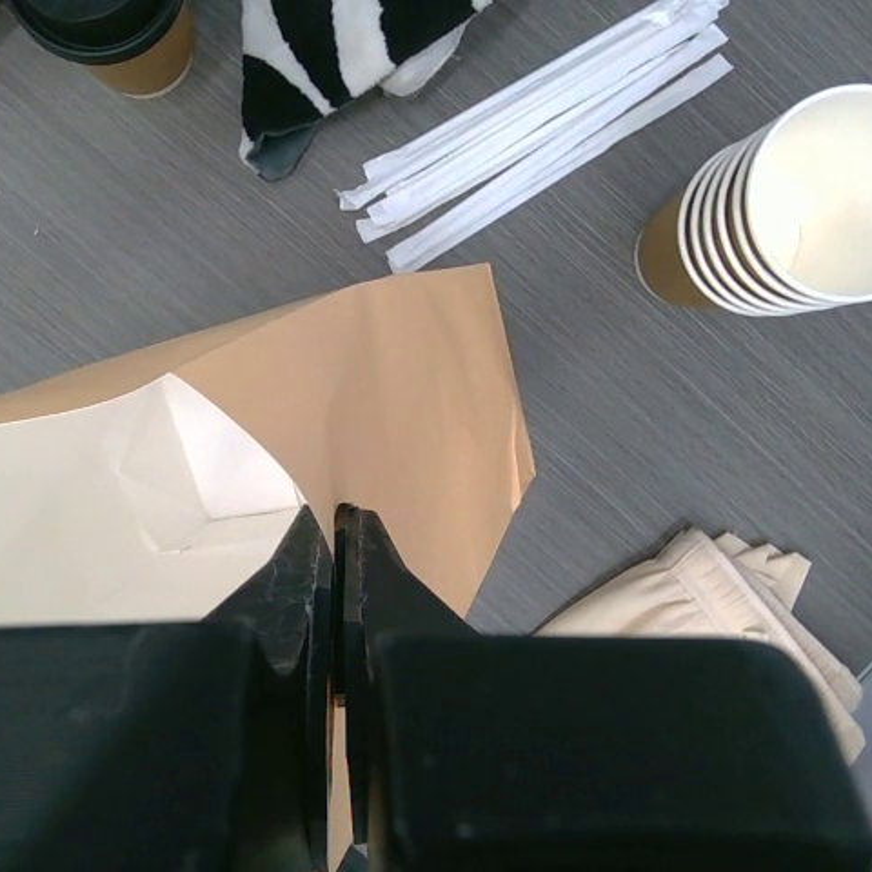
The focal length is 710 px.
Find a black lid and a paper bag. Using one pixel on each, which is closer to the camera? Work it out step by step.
Black lid: at (86, 31), depth ≈ 33.2 cm
Paper bag: at (416, 426), depth ≈ 19.4 cm
Compare the depths: 19.4 < 33.2
Answer: paper bag
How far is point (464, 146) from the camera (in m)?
0.433
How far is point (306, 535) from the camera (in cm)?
12.1
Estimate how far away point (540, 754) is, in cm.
3.1
